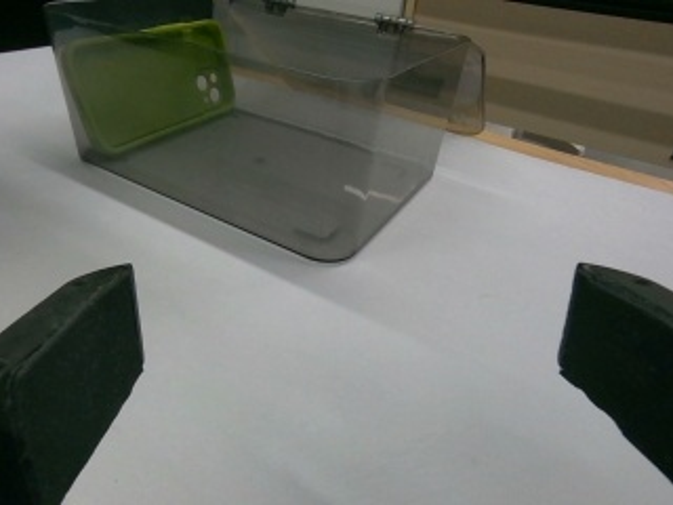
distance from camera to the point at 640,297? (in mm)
approximately 82mm

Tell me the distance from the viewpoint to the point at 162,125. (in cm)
approximately 25.5cm

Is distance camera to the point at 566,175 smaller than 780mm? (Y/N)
Y

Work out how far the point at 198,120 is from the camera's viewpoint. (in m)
approximately 0.240m

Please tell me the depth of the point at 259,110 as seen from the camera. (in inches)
approximately 8.6in

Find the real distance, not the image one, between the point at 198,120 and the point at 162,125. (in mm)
approximately 30mm

